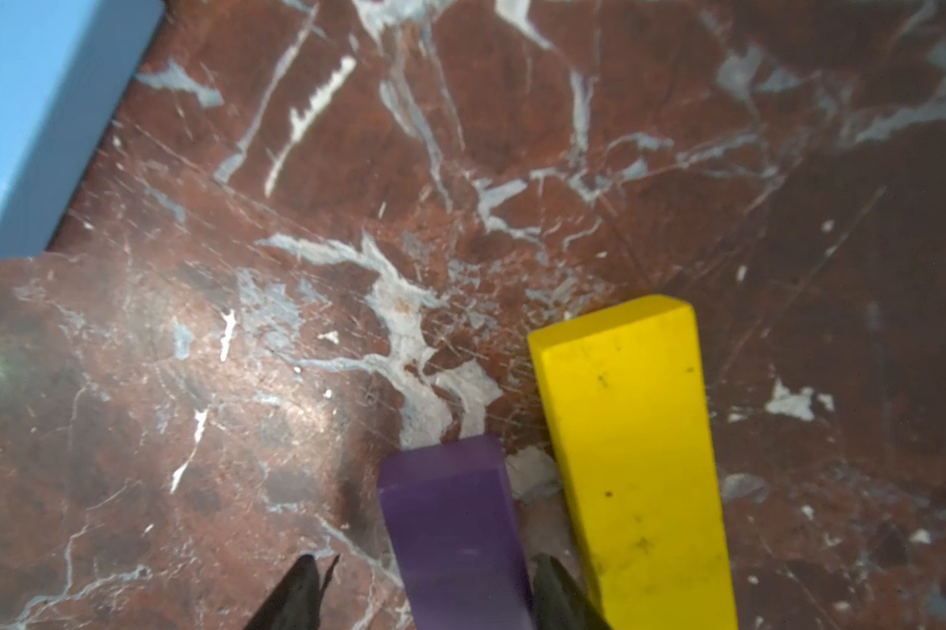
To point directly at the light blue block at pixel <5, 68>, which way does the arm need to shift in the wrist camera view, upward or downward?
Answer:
up
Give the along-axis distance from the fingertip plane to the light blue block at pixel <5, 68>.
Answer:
approximately 0.8 inches
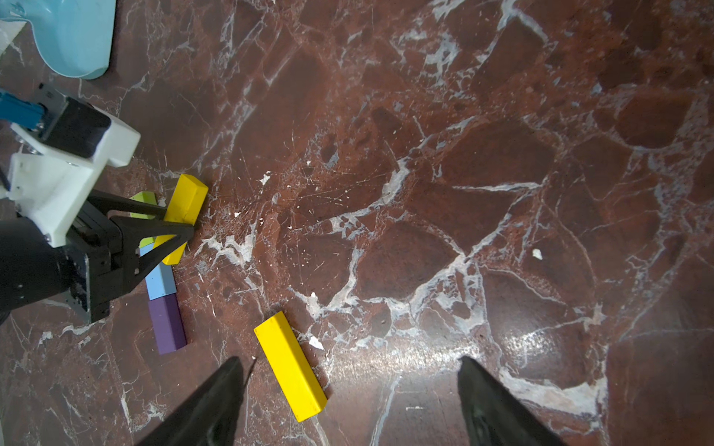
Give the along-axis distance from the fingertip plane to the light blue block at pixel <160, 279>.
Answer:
approximately 6.7 inches
